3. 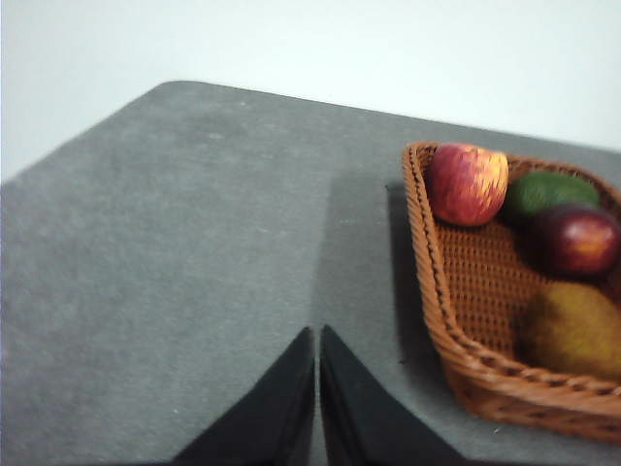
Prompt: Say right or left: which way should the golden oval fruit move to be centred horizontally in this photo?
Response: left

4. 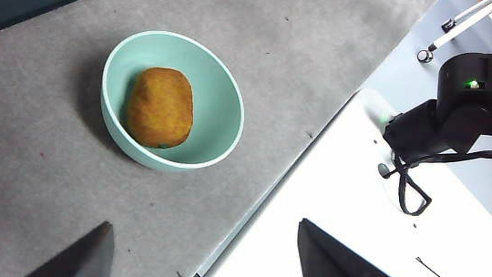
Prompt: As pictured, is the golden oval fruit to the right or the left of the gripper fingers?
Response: left

